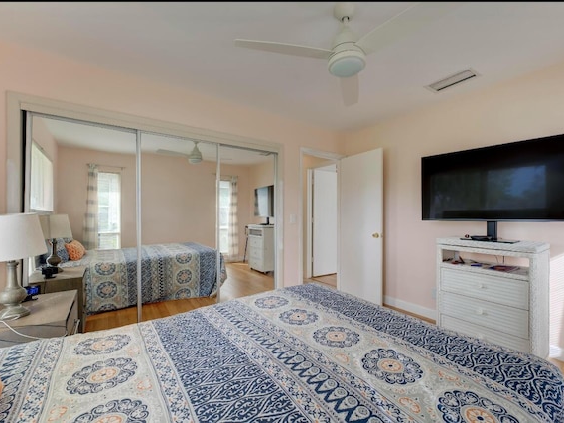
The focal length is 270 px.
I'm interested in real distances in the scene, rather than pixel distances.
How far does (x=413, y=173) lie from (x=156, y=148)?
265cm

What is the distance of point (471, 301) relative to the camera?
82.5 inches

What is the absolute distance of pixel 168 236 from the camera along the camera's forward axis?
265cm

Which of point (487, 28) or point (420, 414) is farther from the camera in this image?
point (420, 414)

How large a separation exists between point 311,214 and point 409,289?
207cm

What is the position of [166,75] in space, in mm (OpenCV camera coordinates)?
(-952, -1123, 2316)

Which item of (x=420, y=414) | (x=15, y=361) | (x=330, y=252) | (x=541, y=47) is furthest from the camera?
(x=330, y=252)

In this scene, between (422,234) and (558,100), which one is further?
(422,234)

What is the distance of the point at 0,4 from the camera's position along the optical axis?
0.94ft

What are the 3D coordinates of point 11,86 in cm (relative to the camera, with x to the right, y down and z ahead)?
(-183, -85, 195)

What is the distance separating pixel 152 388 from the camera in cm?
95

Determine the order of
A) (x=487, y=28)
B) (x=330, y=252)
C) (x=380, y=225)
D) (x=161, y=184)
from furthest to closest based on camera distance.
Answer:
1. (x=330, y=252)
2. (x=380, y=225)
3. (x=161, y=184)
4. (x=487, y=28)

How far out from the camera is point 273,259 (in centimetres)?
320

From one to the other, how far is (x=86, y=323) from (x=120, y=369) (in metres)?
1.87

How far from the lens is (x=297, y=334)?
130 cm

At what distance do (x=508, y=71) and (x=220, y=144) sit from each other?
257 centimetres

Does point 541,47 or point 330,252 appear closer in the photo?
point 541,47

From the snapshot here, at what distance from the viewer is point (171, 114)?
2.54m

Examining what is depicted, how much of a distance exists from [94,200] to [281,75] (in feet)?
6.06

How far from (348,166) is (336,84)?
1372 mm

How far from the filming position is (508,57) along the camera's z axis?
72.9 inches

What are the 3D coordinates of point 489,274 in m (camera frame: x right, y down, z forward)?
(1.58, 0.48, 2.00)

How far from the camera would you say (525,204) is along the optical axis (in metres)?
2.00
